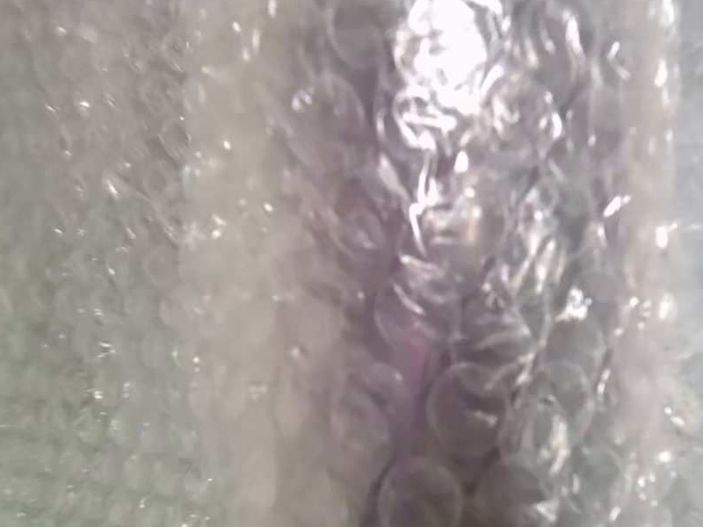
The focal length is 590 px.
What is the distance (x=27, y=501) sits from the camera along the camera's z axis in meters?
0.153

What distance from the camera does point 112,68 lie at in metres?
0.153

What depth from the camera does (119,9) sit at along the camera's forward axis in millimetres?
154

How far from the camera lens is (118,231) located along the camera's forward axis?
147 mm
